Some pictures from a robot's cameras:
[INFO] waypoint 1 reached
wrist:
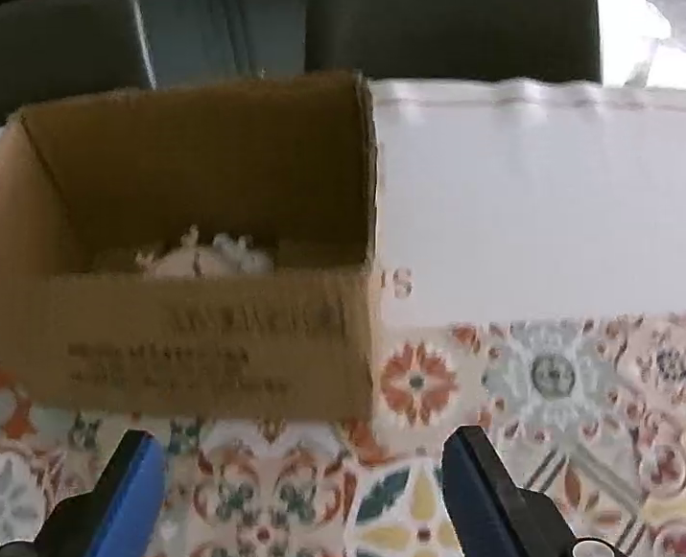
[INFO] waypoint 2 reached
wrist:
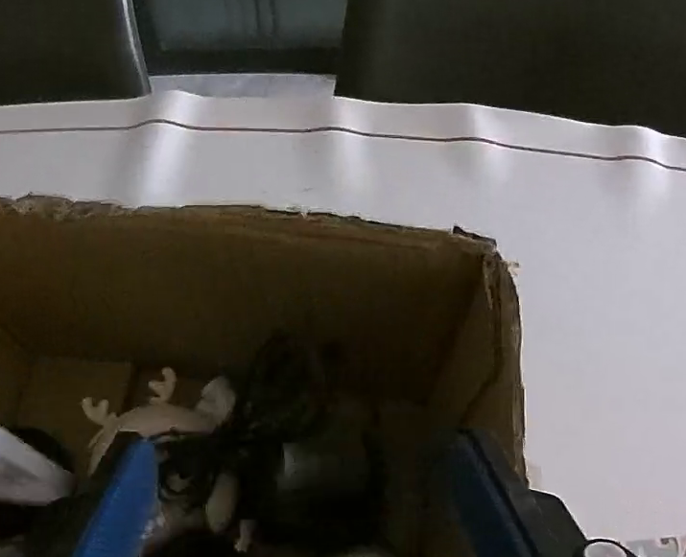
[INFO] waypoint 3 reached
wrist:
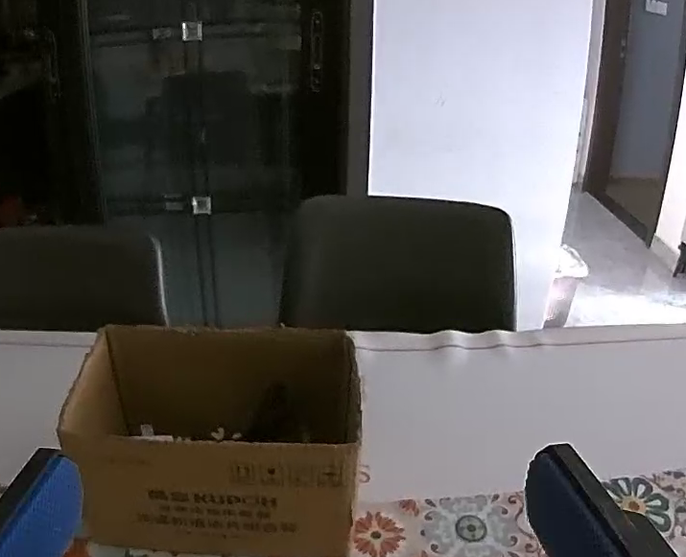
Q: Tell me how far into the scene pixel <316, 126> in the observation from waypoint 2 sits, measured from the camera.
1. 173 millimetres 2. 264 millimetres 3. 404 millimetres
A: 3
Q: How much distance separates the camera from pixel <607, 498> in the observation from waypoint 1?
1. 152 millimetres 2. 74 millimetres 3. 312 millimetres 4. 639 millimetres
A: 3
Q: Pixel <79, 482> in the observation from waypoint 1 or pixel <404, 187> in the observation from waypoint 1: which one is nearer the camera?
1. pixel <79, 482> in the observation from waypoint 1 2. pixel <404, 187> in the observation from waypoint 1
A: 1
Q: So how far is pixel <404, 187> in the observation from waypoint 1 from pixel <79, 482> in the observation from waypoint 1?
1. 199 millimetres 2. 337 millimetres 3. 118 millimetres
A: 2
